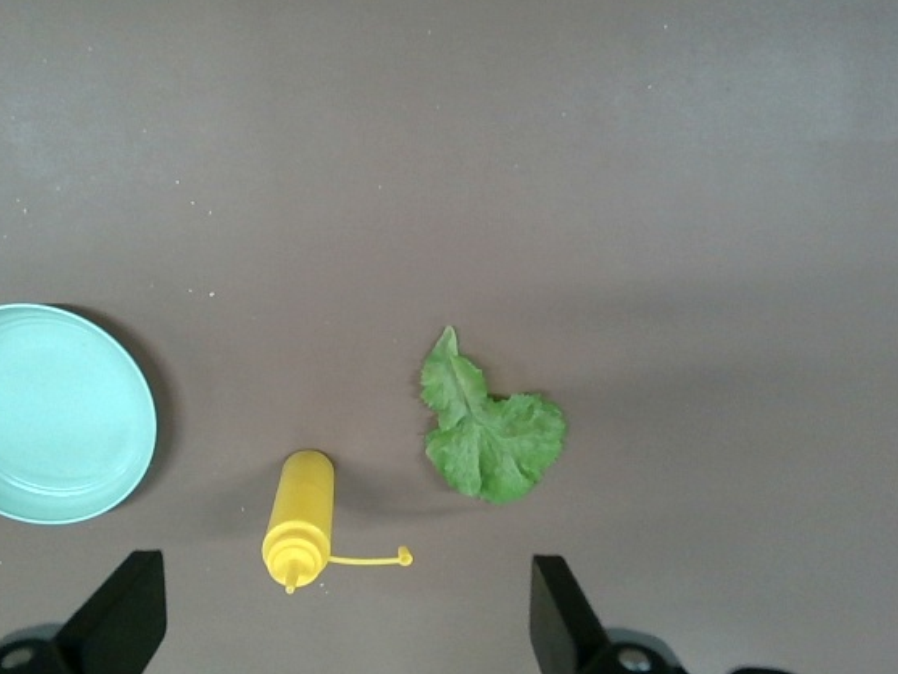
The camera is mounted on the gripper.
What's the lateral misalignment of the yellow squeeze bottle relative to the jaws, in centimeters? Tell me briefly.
5.5 cm to the left, approximately.
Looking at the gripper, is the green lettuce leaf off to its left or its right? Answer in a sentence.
It's right for the green lettuce leaf.
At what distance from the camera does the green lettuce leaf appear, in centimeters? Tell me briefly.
Approximately 56.0 cm.
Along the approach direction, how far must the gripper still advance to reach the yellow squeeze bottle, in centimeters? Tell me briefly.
Close to 25.5 cm.
